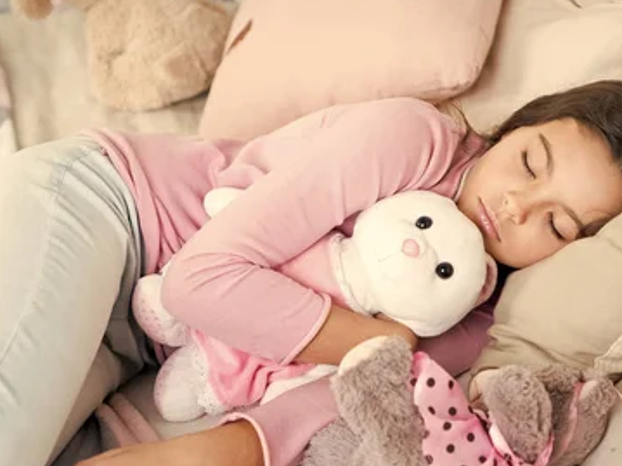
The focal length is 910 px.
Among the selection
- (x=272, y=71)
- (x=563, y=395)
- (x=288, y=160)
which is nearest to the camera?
(x=563, y=395)

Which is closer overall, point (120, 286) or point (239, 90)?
point (120, 286)

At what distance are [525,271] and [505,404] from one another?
233 mm

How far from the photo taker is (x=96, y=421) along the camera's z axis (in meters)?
1.16

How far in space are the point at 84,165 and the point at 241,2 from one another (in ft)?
2.14

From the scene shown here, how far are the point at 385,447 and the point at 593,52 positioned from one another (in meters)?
0.65

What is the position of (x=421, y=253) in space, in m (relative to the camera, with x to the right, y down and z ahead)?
(0.12, 0.02, 1.02)

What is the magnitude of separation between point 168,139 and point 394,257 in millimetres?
445

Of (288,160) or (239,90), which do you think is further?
(239,90)

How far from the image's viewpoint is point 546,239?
111 centimetres

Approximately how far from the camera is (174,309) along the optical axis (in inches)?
43.2

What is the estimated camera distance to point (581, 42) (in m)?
1.27

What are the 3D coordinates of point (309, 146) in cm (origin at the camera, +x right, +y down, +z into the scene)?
(0, -11, 114)

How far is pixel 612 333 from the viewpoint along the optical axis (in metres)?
1.02

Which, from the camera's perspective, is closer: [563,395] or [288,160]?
[563,395]

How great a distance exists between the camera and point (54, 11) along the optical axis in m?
1.85

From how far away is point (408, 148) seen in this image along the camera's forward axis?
111 cm

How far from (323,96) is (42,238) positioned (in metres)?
0.47

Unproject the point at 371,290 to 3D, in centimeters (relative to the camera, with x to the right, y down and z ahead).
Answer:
(7, 7, 107)

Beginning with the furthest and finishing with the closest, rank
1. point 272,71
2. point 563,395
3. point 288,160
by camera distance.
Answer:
point 272,71
point 288,160
point 563,395

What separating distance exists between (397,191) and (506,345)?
0.23 m

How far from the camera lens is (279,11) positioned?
4.80 ft

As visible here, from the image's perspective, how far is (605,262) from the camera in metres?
1.03
